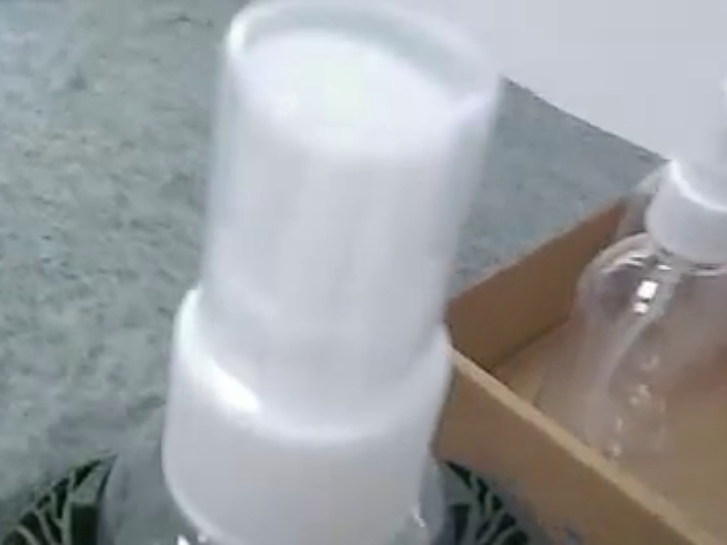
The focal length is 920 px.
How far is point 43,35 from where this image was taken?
0.517 m

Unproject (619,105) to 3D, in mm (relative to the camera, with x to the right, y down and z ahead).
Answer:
(141, -92, 518)

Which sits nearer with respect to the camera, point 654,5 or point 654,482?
point 654,482

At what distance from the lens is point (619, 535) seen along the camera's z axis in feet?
0.821

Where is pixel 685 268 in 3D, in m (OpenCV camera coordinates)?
(0.076, -0.001, 0.223)

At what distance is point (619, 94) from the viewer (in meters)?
0.516

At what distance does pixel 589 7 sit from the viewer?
1.672 feet

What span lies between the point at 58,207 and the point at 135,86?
0.121 metres

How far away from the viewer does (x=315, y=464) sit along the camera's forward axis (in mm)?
91

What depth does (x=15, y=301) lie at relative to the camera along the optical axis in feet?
1.109

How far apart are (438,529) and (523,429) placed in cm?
15.8

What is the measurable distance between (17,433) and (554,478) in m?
0.168

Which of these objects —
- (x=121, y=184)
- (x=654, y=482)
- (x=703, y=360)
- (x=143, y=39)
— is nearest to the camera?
(x=703, y=360)

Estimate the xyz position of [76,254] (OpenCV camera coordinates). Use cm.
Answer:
(-11.6, -0.7, 36.5)

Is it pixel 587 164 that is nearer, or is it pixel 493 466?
pixel 493 466

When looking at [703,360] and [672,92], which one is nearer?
[703,360]

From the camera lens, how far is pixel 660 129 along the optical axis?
0.507m

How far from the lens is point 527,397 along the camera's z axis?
34.2cm

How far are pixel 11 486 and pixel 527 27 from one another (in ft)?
1.282

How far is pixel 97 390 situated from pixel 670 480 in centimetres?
19.7

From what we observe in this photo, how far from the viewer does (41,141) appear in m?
0.428

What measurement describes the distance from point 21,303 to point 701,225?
0.240 meters

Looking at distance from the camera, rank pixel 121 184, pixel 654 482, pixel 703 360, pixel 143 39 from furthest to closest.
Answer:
pixel 143 39, pixel 121 184, pixel 654 482, pixel 703 360
